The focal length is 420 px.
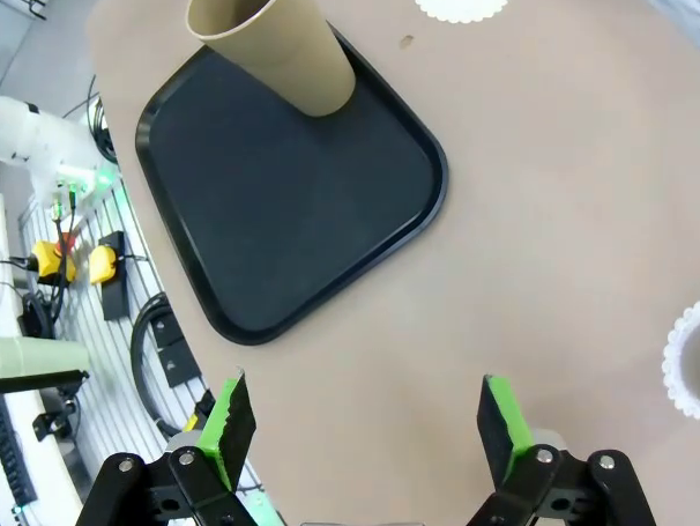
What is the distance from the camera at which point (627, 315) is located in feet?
0.895

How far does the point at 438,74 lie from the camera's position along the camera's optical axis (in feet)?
1.136

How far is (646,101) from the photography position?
0.914 ft

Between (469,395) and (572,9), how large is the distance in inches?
14.39

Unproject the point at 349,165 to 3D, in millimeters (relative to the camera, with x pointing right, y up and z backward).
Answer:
(-1, 86, -363)

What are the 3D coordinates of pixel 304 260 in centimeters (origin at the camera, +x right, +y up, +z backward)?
(-4.0, 0.2, -36.9)

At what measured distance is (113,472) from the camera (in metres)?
0.085

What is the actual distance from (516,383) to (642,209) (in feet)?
0.567

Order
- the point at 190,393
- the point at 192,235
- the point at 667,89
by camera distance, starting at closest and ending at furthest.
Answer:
the point at 667,89, the point at 192,235, the point at 190,393

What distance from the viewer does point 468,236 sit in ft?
1.062

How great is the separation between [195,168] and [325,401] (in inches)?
10.95

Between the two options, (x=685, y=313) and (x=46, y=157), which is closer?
(x=685, y=313)

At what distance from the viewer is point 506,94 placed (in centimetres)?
32.4

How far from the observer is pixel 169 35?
48.5 cm

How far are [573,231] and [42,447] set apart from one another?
94.5 centimetres

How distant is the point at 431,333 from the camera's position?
326mm

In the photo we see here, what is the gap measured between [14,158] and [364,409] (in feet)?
2.274

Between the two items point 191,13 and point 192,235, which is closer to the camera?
point 191,13

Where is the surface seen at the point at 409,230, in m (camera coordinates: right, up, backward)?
(0.048, 0.026, -0.333)

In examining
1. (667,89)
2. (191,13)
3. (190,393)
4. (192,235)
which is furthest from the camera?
(190,393)

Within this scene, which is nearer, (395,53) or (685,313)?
(685,313)

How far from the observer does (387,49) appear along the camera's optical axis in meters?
0.367

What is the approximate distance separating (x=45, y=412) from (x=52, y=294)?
0.239 m
